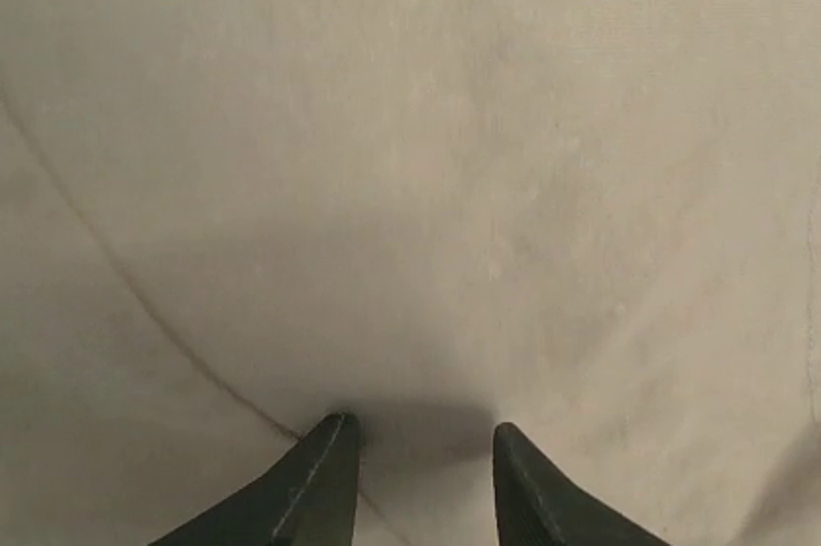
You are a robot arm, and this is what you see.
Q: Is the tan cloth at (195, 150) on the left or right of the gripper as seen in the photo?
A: left
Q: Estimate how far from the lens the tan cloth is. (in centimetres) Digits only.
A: 12.8
